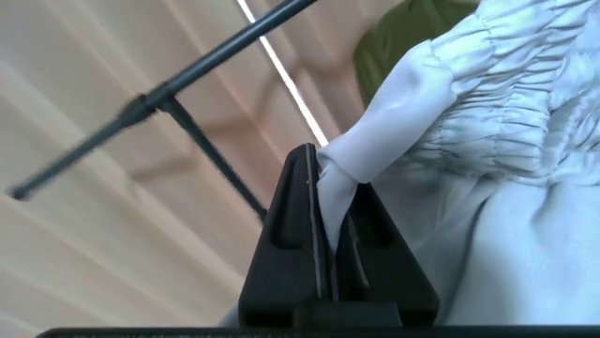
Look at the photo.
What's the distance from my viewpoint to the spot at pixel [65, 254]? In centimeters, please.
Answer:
Approx. 77.0 centimeters.
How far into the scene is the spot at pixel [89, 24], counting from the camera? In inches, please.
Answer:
Approx. 23.4 inches.
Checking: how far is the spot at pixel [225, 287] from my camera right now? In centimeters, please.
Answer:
Approx. 98.8 centimeters.
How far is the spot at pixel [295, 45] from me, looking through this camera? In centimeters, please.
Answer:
Approx. 63.4 centimeters.
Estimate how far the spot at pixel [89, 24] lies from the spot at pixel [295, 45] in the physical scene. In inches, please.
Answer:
Approx. 16.1 inches.
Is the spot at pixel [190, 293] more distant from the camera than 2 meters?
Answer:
No.
